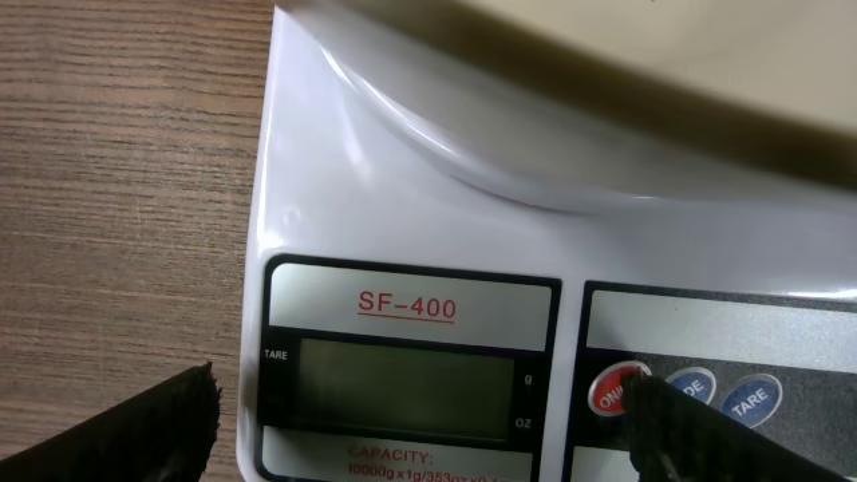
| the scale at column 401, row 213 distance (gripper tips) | 4.1 centimeters. |
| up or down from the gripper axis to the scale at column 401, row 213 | Up. |
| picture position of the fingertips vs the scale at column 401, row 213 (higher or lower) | Lower. |
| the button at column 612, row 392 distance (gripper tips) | 4.3 centimeters. |
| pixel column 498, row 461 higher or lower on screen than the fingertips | Lower. |
